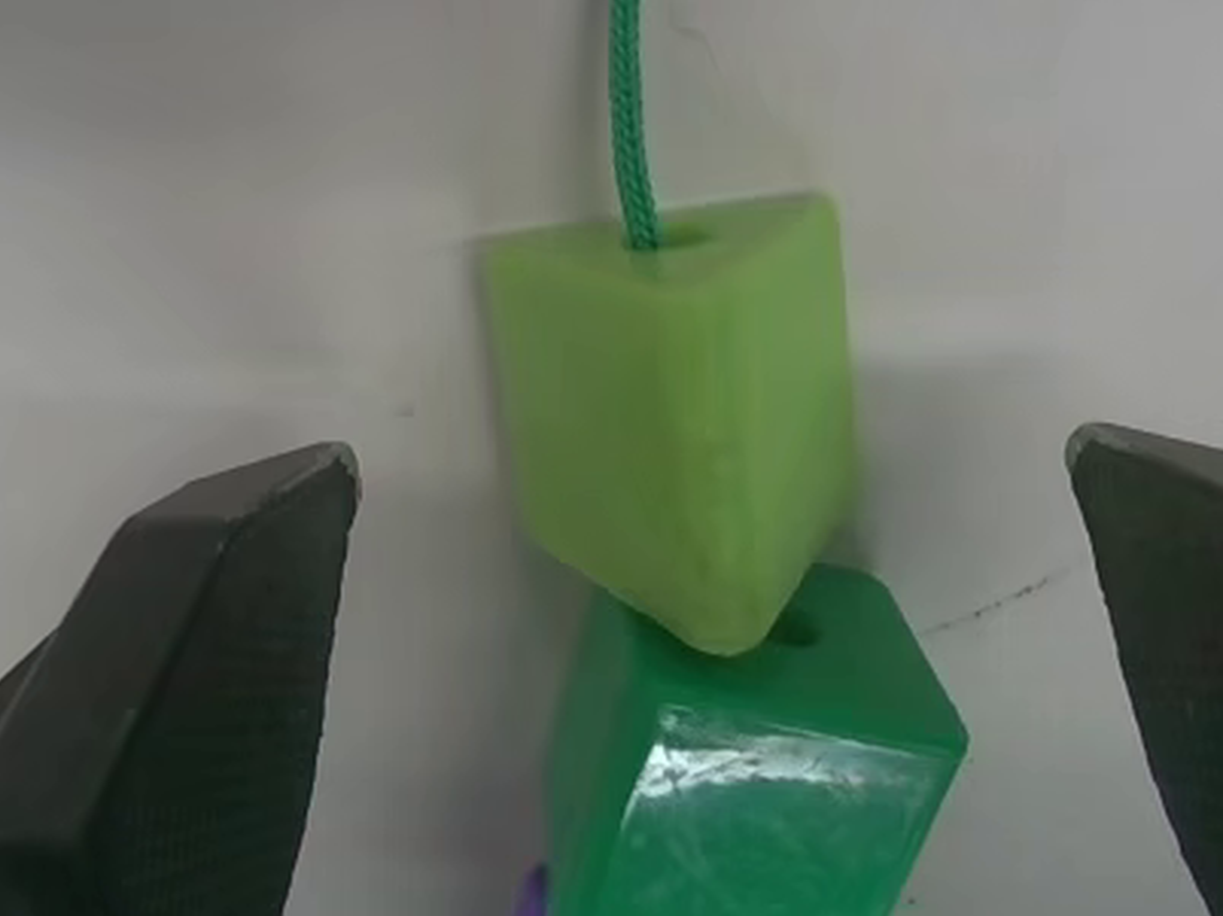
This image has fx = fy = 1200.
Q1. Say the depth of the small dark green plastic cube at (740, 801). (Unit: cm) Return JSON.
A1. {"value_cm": 9.9}

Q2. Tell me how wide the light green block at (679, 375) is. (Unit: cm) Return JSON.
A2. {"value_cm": 3.2}

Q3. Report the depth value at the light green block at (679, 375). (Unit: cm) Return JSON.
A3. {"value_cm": 9.0}

